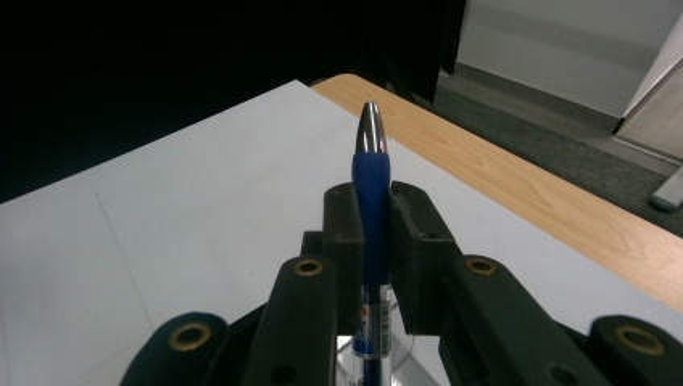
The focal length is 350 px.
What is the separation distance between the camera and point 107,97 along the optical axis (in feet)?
2.197

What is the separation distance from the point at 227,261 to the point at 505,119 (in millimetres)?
1439

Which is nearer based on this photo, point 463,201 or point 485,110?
point 463,201

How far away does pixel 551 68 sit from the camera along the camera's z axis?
1.400 metres

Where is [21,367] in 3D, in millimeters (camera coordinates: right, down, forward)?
(-228, 125, 250)

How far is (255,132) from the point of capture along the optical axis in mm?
434

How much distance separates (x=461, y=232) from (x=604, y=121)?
1.410 m

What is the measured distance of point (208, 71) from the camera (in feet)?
2.654

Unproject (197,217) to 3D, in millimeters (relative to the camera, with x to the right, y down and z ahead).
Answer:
(-140, 24, 342)

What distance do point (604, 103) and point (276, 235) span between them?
150.9 cm

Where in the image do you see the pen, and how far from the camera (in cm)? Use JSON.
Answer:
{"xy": [371, 172], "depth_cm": 10.4}

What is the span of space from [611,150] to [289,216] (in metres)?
1.427

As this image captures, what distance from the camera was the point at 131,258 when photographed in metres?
0.313

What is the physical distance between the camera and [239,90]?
0.895 metres

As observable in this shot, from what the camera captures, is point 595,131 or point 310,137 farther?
point 595,131

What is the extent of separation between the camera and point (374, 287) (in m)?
0.098

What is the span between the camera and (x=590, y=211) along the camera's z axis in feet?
1.102

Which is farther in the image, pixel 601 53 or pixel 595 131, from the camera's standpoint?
pixel 595 131
